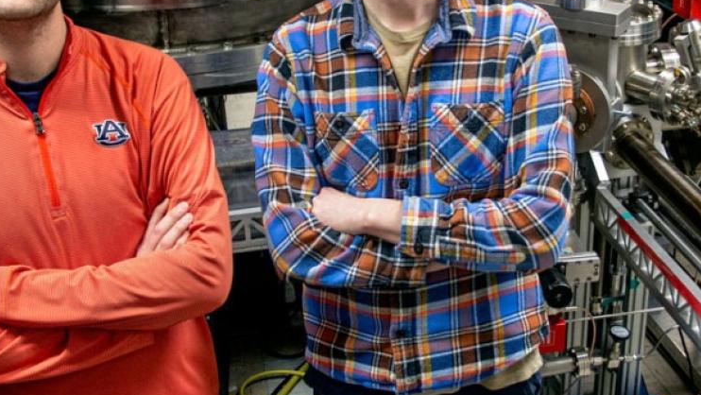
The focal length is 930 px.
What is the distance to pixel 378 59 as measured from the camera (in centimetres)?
140

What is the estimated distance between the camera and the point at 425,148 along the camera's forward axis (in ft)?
4.61

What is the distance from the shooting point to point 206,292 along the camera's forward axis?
4.67 feet

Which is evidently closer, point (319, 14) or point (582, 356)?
point (319, 14)

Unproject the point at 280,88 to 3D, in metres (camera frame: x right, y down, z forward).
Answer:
(-0.11, -0.17, 1.44)

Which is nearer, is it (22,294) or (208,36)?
(22,294)

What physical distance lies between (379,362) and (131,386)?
0.39m

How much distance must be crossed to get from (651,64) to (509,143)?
59 centimetres

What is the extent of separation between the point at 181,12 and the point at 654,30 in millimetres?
1014

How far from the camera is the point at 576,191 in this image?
73.2 inches

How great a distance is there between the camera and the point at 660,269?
5.42 feet

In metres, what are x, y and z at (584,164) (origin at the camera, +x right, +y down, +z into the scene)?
(0.48, -0.07, 1.86)

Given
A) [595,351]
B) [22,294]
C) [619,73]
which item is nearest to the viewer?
[22,294]

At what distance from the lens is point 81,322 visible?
1.36 metres

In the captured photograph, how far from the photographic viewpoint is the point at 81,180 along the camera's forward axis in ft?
4.68

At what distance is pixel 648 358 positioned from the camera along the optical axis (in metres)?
2.81

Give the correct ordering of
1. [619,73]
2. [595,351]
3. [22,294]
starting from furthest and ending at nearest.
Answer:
[595,351] > [619,73] > [22,294]

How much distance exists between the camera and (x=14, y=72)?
144 centimetres

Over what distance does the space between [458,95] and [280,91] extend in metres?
0.28

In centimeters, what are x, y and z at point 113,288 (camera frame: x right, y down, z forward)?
(-34, 13, 136)

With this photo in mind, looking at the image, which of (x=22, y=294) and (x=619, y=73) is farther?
(x=619, y=73)

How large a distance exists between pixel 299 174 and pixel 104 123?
307mm

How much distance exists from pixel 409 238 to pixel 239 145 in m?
0.94
